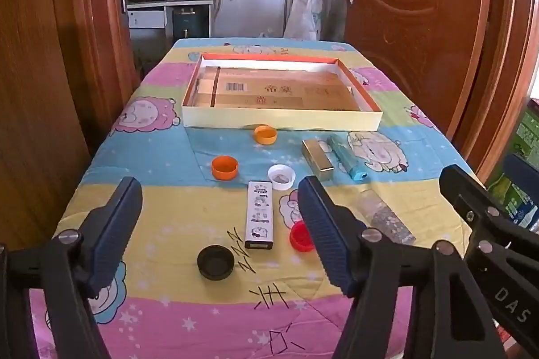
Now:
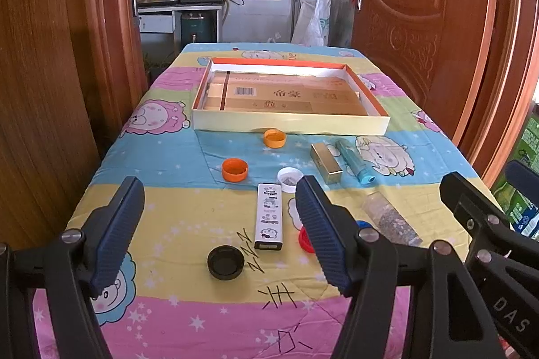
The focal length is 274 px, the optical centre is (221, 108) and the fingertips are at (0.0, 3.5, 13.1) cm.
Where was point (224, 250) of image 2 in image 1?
[215, 250]
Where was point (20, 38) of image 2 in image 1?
[7, 39]
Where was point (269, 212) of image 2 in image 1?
[260, 210]
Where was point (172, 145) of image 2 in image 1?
[162, 142]
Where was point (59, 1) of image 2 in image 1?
out of view
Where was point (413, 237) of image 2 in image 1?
[406, 235]
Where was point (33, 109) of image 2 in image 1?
[22, 109]
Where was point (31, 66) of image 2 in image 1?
[18, 67]
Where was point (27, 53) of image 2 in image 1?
[14, 54]
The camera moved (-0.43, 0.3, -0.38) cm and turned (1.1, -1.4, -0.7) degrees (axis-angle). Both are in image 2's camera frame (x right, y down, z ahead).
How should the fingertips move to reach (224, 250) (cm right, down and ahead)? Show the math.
In image 1: (215, 250)
Lens distortion: too large to triangulate
Depth ≈ 20.7 cm
Right of the camera ≈ 0.3 cm
Down from the camera ≈ 11.8 cm
From the fingertips = (right, down, depth) - fingertips = (0.3, 11.8, 20.7) - (0.0, 3.5, 13.1) = (0.3, 8.3, 7.6) cm
Between the fingers? no
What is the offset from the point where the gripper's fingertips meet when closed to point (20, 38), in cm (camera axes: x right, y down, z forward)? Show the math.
In image 1: (7, 39)
Lens distortion: too large to triangulate
Depth ≈ 19.6 cm
Right of the camera ≈ -18.4 cm
Down from the camera ≈ -6.5 cm
From the fingertips = (right, down, depth) - fingertips = (-18.4, -6.5, 19.6) - (0.0, 3.5, 13.1) = (-18.4, -10.0, 6.5) cm
Between the fingers? no
